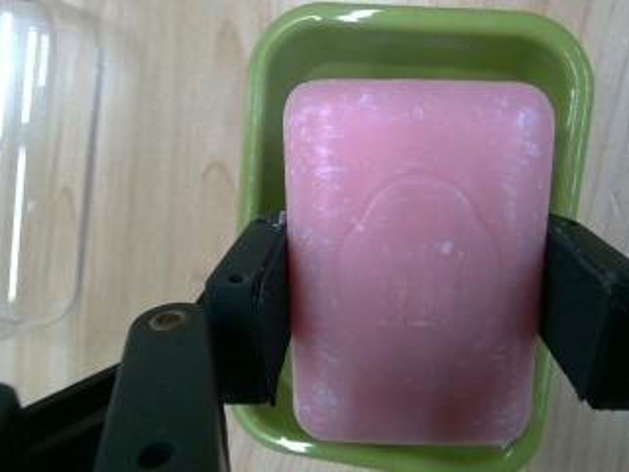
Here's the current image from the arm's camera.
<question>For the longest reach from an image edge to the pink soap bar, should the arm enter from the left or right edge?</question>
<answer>left</answer>
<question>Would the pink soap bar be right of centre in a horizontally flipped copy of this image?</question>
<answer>no</answer>
